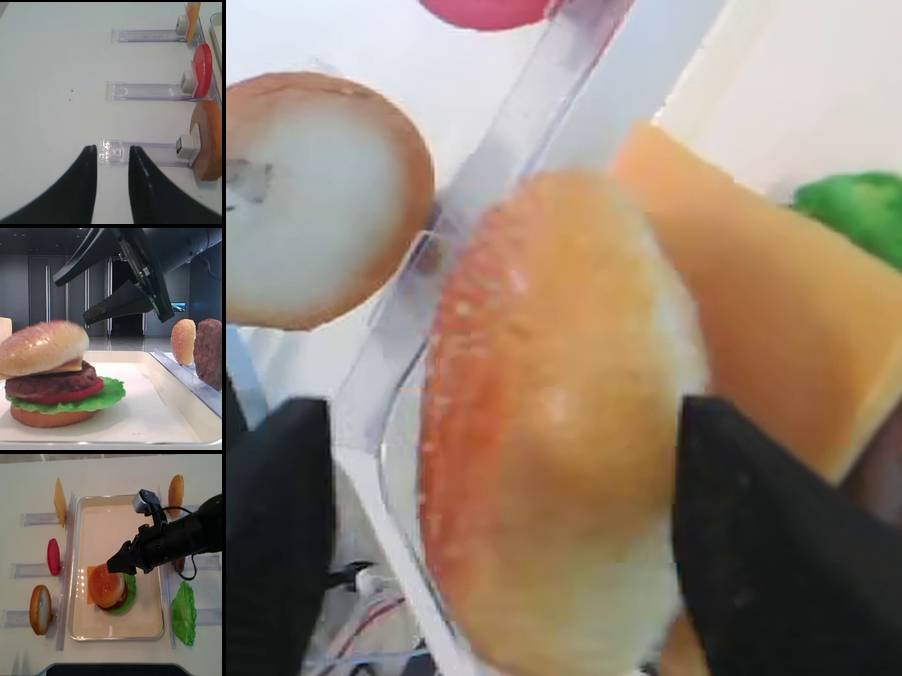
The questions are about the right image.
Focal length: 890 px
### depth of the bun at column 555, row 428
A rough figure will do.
5 inches

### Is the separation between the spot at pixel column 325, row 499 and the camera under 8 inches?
yep

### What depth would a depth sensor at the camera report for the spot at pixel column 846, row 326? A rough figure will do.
6 inches

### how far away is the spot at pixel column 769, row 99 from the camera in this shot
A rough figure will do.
10 inches

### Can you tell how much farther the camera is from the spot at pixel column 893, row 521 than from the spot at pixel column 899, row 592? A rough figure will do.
3 inches

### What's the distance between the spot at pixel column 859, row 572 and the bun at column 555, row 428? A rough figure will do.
2 inches

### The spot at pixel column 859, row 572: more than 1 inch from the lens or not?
yep

